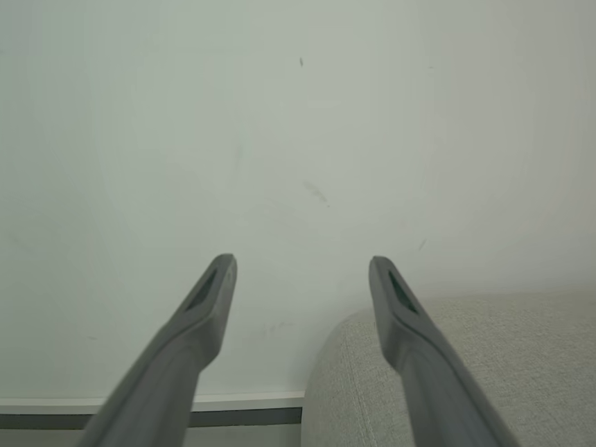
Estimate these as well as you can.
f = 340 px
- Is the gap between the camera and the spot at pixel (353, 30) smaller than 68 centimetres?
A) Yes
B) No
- A) Yes
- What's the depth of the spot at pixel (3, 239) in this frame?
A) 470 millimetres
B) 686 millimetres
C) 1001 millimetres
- A) 470 millimetres
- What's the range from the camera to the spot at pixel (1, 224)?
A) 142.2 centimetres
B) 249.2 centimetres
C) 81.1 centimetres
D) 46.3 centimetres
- D) 46.3 centimetres
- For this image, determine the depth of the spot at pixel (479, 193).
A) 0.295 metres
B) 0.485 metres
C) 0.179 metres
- B) 0.485 metres
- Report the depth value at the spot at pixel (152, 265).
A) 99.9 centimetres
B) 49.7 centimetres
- B) 49.7 centimetres
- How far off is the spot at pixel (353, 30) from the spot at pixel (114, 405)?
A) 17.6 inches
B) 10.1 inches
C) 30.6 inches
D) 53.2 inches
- A) 17.6 inches
